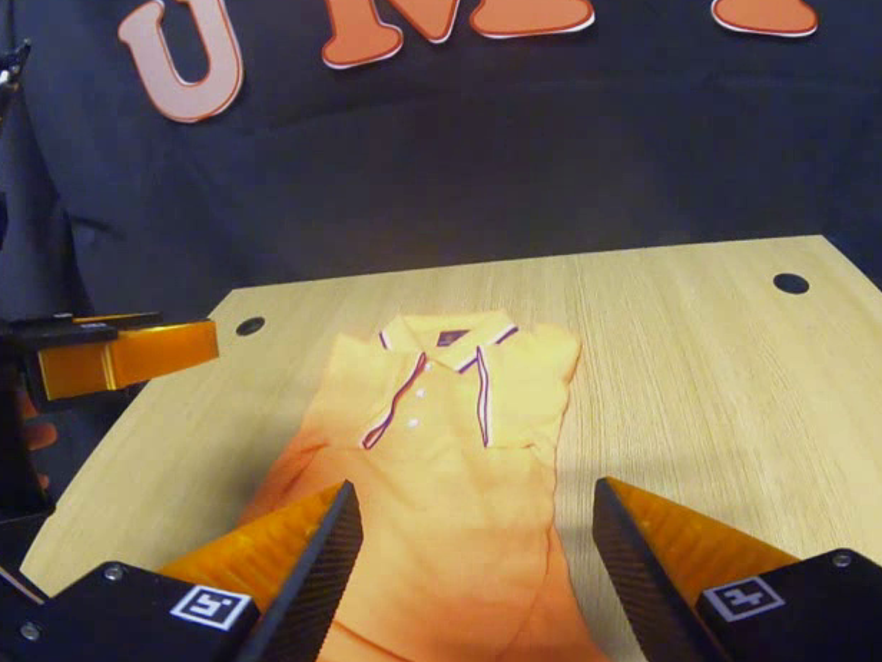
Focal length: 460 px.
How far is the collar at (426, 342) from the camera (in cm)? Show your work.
Physical size ≈ 15.3 cm
Edges: (383, 345), (504, 338)
Size in pixels = sqrt((504 - 383)^2 + (345 - 338)^2) = 121 px
Depth = focal length * physical size / size in pixels = 460 * 15.3 / 121 = 58.2 cm
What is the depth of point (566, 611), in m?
0.253
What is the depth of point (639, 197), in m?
0.616
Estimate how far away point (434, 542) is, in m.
0.322
